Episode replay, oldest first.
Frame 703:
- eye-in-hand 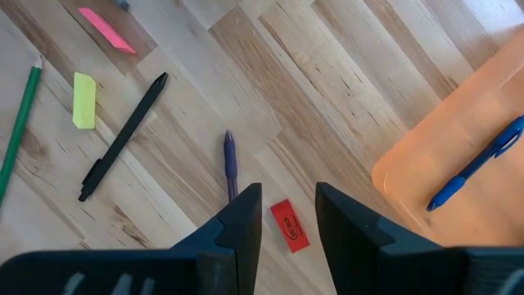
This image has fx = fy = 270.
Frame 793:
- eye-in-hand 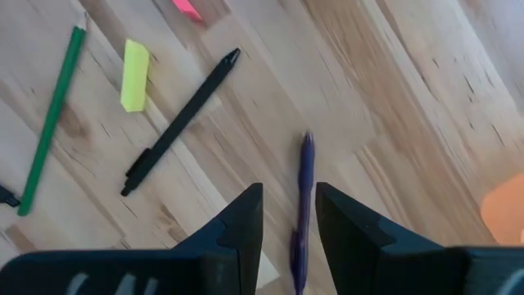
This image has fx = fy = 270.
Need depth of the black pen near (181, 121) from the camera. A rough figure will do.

approximately 8 in

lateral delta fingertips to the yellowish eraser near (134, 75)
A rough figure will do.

4 in to the left

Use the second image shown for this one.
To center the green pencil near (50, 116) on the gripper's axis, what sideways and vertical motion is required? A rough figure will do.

7 in to the left; 0 in up

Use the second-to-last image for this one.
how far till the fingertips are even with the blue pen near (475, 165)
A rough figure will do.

approximately 6 in

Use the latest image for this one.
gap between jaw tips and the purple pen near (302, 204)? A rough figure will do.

approximately 4 in

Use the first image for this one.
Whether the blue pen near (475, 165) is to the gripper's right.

yes

